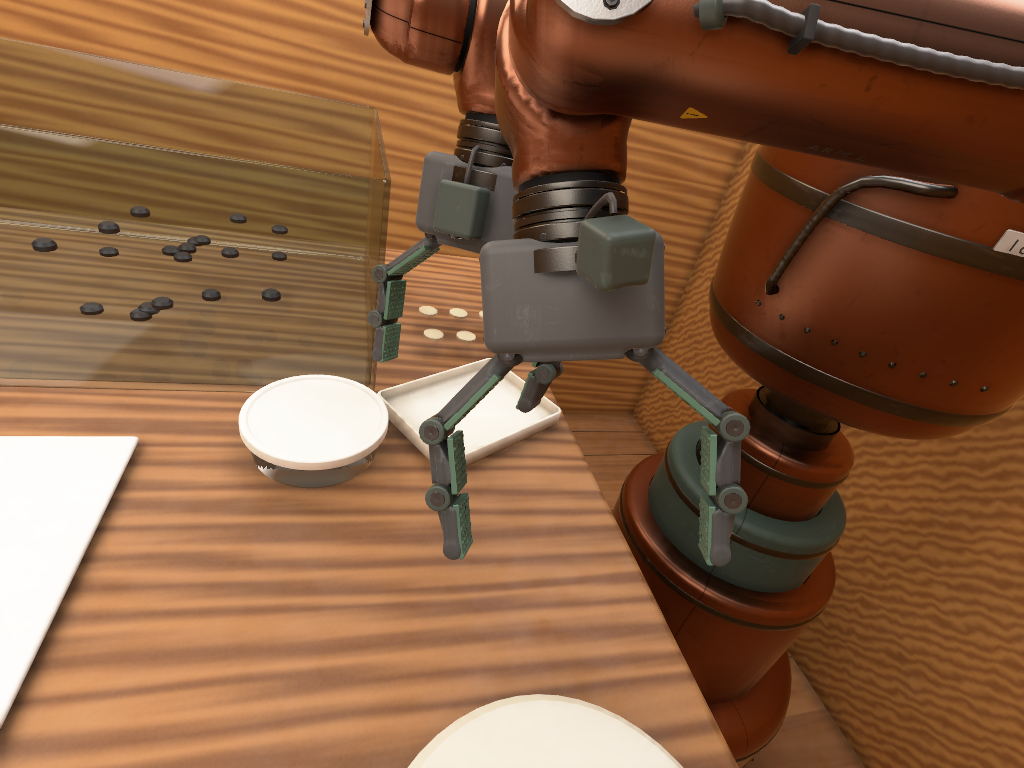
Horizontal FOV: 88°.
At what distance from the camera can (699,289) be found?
1666mm

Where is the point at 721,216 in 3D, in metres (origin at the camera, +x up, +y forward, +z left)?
(0.500, 1.580, -0.625)

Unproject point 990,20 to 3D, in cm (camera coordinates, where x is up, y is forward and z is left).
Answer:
(13.1, 19.1, -17.3)

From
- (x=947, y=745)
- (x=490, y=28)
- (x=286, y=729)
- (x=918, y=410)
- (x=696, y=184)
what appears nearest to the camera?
(x=286, y=729)

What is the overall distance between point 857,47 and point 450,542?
29.4 centimetres

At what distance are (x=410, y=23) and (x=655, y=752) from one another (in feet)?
1.45

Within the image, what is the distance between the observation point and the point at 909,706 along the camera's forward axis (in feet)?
3.35

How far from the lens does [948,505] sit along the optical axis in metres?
0.97

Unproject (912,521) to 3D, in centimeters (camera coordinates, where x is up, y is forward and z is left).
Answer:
(-26.7, 102.8, -77.8)

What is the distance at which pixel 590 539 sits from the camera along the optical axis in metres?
0.45

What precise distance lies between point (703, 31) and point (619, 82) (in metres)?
0.03

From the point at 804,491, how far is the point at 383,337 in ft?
2.11

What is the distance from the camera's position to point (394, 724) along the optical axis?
0.31m

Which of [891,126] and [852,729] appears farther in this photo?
[852,729]

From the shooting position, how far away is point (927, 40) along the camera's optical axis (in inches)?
7.53

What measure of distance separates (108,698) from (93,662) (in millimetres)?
26

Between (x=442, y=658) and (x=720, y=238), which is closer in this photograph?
(x=442, y=658)

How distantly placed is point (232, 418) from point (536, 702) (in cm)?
36.5

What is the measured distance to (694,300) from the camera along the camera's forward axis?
168.8cm

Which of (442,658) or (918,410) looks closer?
(442,658)

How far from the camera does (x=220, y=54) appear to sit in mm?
1107

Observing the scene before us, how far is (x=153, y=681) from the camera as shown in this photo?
0.30 m

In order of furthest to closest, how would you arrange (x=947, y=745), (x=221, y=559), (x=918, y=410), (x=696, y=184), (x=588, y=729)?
1. (x=696, y=184)
2. (x=947, y=745)
3. (x=918, y=410)
4. (x=221, y=559)
5. (x=588, y=729)
